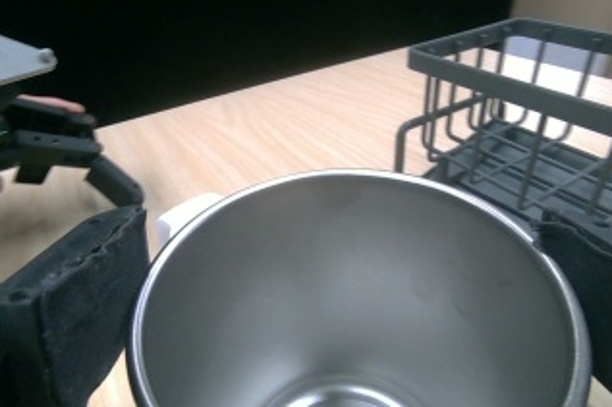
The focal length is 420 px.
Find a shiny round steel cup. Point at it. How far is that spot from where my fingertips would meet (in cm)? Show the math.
Where the fingertips would meet: at (331, 217), depth ≈ 11.2 cm
Shiny round steel cup: at (354, 301), depth ≈ 11.7 cm
Ahead = object depth − fingertip depth = 11.7 − 11.2 = 0.5 cm
Right of the fingertips ≈ 0.7 cm
Down from the fingertips ≈ 2.4 cm
Total distance = √(ahead² + right² + down²) = √(0.5² + 0.7² + 2.4²) = 2.5 cm
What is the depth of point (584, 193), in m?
0.207
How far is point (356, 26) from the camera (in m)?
1.079
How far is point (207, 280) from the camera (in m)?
0.095
